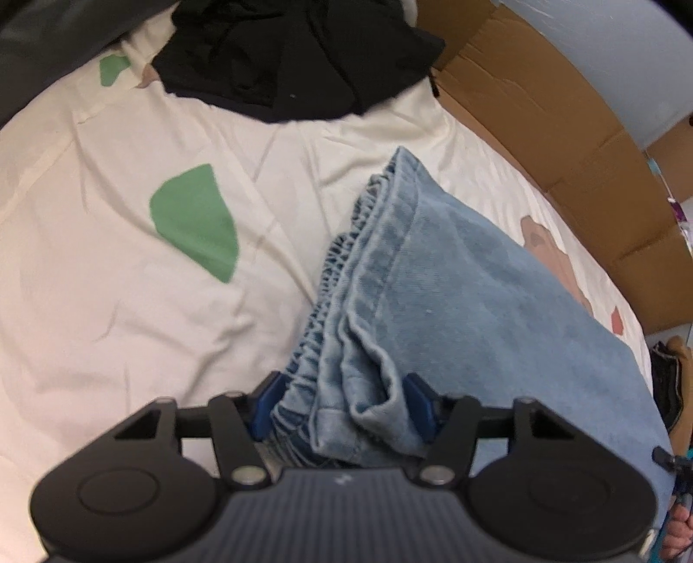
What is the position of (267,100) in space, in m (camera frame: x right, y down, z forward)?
(-0.059, -0.153, 0.200)

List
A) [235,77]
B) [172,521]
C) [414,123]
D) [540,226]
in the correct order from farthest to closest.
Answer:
[540,226], [414,123], [235,77], [172,521]

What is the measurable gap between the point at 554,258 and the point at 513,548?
436mm

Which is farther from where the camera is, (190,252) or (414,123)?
(414,123)

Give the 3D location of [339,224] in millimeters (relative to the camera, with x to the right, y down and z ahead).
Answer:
(-4, -53, 211)

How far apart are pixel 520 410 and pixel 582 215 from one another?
2.033 ft

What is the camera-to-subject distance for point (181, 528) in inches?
1.60

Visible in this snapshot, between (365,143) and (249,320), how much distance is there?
180 millimetres

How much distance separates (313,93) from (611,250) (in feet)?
2.108

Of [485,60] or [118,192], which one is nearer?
[118,192]

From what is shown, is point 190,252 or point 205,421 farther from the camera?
point 190,252

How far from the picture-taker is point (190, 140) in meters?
0.169

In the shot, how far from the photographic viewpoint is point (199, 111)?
18.0 cm

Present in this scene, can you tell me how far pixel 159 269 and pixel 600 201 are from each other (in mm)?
678

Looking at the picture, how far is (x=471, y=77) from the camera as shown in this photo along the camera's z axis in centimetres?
41.8

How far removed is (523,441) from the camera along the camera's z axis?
0.066m

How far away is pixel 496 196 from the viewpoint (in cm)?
34.7

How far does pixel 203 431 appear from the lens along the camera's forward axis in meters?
0.086

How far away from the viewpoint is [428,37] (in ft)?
0.756

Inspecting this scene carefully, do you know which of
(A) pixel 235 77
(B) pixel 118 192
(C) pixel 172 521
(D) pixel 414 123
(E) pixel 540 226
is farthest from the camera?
(E) pixel 540 226

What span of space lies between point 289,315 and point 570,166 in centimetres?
57.7

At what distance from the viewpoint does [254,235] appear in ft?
0.558

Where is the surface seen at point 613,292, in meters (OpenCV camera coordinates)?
(0.520, -0.025, 0.465)
